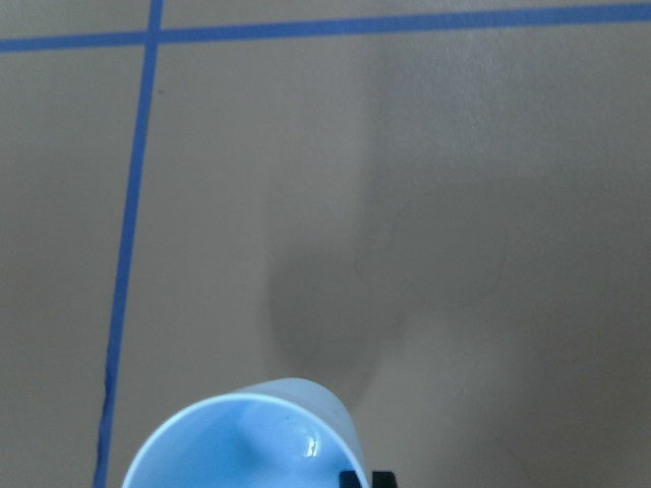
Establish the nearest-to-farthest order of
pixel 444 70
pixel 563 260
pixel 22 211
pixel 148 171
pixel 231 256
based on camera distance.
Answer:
pixel 563 260
pixel 444 70
pixel 231 256
pixel 148 171
pixel 22 211

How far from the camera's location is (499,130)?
0.848 feet

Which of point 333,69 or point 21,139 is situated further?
point 21,139

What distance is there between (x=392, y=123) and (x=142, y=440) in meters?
0.248

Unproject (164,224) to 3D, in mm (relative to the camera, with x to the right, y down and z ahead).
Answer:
(-105, -12, 304)

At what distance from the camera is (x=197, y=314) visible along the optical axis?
0.292 meters

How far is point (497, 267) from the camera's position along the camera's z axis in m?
0.251

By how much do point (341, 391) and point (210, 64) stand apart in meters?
0.222

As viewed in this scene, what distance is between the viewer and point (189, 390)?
0.288m

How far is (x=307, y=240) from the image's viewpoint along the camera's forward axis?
27.9 cm

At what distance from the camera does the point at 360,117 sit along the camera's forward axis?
0.279 m

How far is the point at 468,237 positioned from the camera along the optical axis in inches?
10.11

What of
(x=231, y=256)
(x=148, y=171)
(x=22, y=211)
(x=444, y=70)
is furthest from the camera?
(x=22, y=211)

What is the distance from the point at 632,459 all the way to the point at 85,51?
41.5 cm

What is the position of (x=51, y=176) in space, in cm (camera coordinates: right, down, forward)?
(-19.4, -4.7, 33.0)

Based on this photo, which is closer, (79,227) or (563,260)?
(563,260)

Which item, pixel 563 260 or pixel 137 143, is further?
pixel 137 143

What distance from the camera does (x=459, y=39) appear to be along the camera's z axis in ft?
0.882

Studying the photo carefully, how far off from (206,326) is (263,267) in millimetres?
51

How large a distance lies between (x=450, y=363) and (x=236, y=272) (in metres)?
0.135

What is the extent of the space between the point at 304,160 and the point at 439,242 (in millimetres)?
94

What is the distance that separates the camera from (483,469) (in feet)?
0.796

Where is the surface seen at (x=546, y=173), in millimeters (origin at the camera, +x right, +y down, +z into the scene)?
(118, -37, 250)
